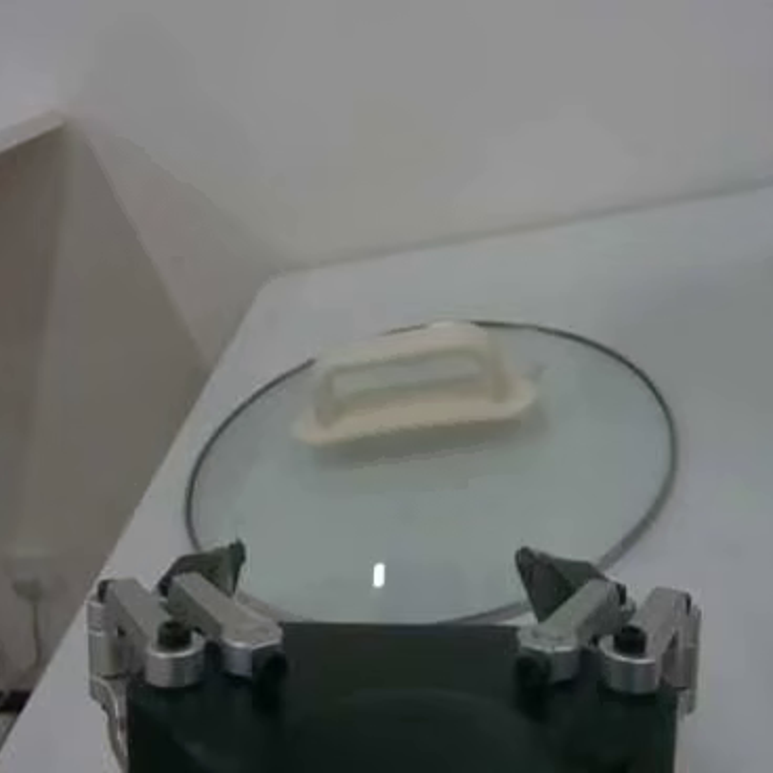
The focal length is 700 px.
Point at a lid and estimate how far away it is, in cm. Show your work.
Pixel: (383, 524)
Opposite edges: (192, 537), (674, 428)
Apparent size = √((674 − 192)² + (537 − 428)²) = 494 px
Real size ≈ 26.6 cm
Depth = focal length × real size ÷ apparent size = 700 × 26.6 ÷ 494 = 37.7 cm
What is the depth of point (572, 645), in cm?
14.9
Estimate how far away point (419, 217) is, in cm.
67.8
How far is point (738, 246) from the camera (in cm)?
52.2
